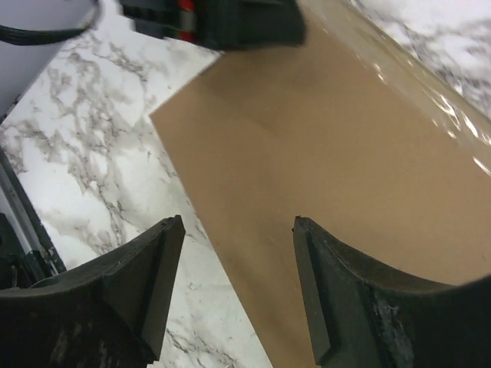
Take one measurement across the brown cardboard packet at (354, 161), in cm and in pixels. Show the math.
True size ≈ 18.5 cm
Edges: (211, 238), (465, 102)
Apparent size = √((465 − 211)² + (238 − 102)²) = 288 px
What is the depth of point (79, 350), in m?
0.066
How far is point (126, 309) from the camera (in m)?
0.088
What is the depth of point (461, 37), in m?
0.250
